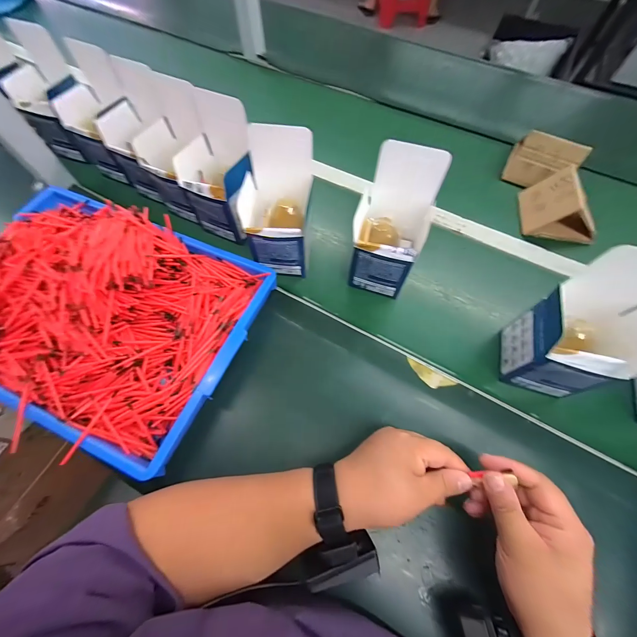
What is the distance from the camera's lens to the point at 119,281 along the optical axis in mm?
357

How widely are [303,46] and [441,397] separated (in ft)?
2.944

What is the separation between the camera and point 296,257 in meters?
0.416

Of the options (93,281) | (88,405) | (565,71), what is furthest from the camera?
(565,71)

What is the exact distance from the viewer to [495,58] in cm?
175.2

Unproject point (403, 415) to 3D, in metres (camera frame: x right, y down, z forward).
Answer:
(0.108, 0.123, 0.365)

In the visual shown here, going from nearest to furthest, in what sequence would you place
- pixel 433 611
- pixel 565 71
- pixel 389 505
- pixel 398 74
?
pixel 389 505, pixel 433 611, pixel 398 74, pixel 565 71

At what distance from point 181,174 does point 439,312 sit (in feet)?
1.553

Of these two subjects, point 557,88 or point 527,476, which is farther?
point 557,88

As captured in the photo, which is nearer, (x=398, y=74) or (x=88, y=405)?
(x=88, y=405)

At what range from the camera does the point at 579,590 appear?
8.68 inches

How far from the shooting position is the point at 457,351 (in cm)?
49.1

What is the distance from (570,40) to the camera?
152.9 centimetres

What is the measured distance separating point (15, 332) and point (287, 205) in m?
0.369

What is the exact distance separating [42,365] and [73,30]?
4.683 feet

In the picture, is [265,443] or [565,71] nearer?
[265,443]

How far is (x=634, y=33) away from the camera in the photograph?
123.1cm

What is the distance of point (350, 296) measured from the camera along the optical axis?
477mm

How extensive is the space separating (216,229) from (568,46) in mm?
2277

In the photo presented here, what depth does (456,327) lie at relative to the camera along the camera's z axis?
1.624 ft

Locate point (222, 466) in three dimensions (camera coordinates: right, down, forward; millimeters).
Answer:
(-123, 188, 366)

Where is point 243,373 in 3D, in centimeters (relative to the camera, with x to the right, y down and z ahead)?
(-10.4, 7.6, 39.6)

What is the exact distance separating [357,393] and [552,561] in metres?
0.230
